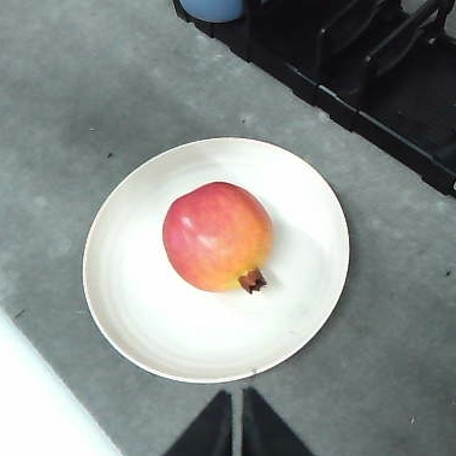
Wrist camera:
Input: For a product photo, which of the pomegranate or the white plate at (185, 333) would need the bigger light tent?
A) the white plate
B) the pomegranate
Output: A
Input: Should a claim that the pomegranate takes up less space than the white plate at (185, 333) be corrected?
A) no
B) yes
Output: A
